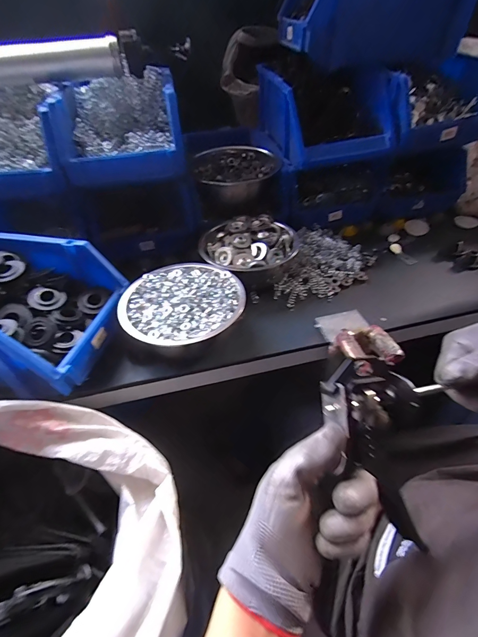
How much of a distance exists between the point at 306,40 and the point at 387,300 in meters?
0.505

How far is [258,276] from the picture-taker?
0.606 meters

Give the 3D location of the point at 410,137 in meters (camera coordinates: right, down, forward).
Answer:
(0.338, -0.357, 0.632)

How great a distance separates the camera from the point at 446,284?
61.7 cm

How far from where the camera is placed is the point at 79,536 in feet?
1.256

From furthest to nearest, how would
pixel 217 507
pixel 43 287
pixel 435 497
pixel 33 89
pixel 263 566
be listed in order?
1. pixel 217 507
2. pixel 33 89
3. pixel 43 287
4. pixel 435 497
5. pixel 263 566

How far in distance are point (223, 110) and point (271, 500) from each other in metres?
1.085

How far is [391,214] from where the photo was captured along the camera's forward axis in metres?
0.736

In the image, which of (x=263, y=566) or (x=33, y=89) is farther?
(x=33, y=89)

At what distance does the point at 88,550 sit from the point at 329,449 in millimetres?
331

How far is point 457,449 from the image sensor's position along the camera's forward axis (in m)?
0.513

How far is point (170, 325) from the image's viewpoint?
0.461 meters

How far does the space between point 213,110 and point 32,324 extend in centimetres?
88.7

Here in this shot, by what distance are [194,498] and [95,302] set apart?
0.579m

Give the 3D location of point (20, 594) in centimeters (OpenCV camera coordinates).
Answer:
(-20.5, 26.0, 30.1)

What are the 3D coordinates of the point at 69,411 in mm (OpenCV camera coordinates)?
(-207, 114, 390)

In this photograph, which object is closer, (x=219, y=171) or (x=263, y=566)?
(x=263, y=566)

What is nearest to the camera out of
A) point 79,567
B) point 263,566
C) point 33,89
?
point 263,566

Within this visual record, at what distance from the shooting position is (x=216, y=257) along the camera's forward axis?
599mm

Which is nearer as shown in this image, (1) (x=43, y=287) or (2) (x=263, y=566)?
(2) (x=263, y=566)

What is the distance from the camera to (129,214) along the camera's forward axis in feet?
2.086

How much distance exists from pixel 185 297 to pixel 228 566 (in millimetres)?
346

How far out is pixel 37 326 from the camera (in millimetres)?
442
